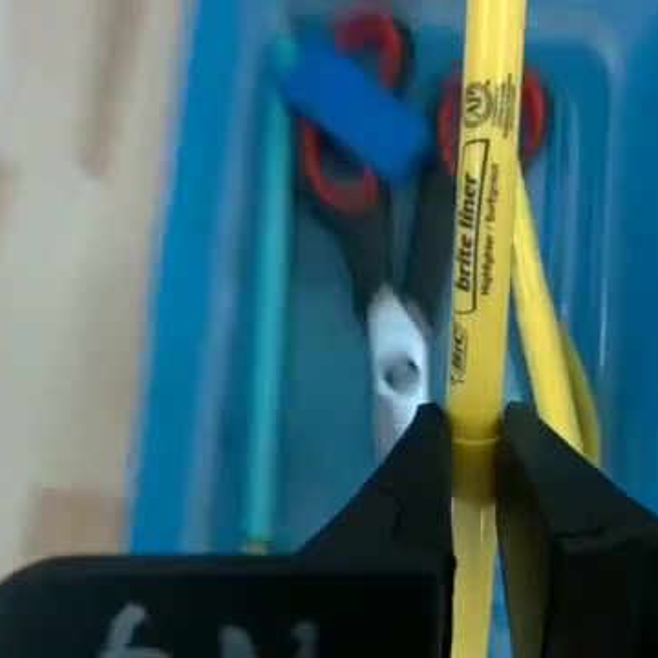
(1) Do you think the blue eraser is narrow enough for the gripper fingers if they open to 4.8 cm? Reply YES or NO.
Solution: YES
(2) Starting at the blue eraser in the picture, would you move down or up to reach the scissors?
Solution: down
